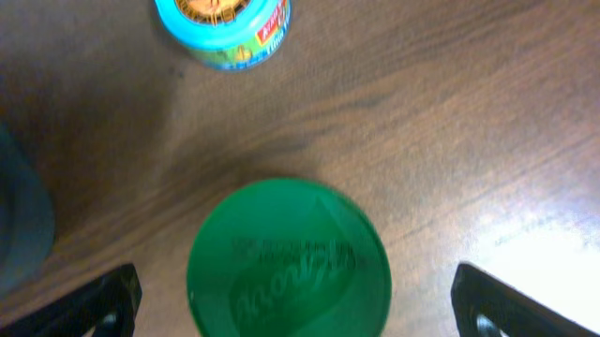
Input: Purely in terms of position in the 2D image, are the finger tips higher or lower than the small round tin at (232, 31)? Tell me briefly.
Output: In the 2D image, the finger tips appear lower than the small round tin at (232, 31).
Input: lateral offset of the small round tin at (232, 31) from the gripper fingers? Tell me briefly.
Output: From here, 3.6 cm to the left.
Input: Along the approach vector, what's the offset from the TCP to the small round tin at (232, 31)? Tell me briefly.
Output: Close to 10.6 cm.
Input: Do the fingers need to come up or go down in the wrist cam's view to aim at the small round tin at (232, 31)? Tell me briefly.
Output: Up, in its own frame.
